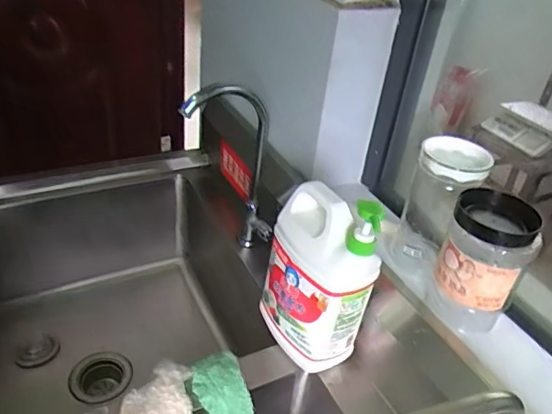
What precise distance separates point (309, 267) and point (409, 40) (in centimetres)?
39.4

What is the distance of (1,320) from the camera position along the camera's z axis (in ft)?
3.200

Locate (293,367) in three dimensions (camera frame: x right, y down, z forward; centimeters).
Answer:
(2.5, 22.1, 68.3)

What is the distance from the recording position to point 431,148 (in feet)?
2.113

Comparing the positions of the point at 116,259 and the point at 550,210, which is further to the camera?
the point at 550,210

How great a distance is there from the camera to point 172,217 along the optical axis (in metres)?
1.101

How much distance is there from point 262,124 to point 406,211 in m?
0.244

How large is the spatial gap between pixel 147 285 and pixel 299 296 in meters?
0.570

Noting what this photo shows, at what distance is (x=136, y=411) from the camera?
595 millimetres

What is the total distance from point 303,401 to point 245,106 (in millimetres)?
571

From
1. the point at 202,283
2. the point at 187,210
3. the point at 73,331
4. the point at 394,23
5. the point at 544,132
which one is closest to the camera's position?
the point at 394,23

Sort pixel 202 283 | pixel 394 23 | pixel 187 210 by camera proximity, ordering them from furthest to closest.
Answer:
pixel 202 283 > pixel 187 210 > pixel 394 23

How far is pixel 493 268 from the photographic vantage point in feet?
1.826

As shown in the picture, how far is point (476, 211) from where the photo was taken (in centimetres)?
60.3

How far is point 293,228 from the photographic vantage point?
637mm

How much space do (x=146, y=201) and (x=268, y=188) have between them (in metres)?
0.317

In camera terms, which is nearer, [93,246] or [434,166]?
[434,166]

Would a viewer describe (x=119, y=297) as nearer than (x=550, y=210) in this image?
Yes

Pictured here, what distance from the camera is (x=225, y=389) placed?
2.062ft

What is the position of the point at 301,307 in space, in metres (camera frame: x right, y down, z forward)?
(0.032, 0.128, 0.631)

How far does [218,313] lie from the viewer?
4.040 ft

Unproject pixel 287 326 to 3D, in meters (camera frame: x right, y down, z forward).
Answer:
(0.015, 0.159, 0.661)

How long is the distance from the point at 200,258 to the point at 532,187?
1.807 metres
